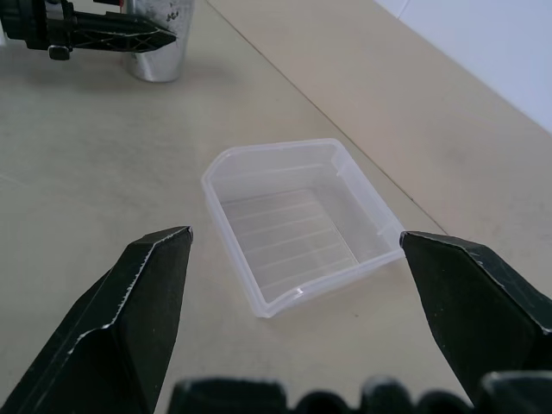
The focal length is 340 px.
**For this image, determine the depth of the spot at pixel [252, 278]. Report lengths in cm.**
About 21.4 cm from the camera.

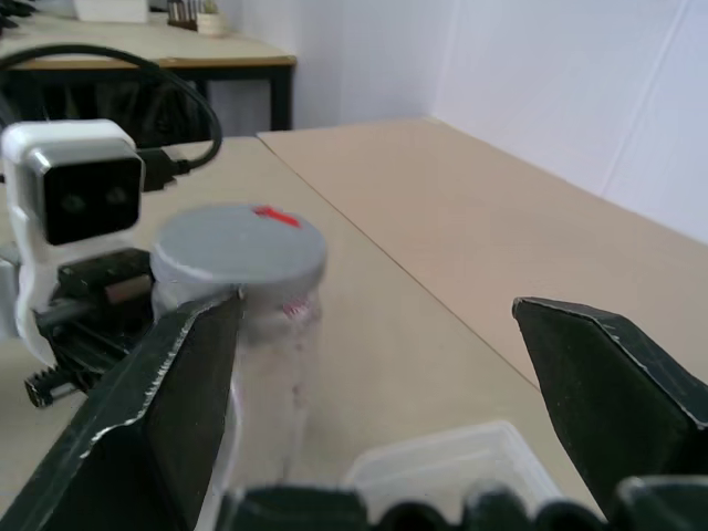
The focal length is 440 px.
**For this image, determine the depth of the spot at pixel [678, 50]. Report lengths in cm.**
About 61.1 cm from the camera.

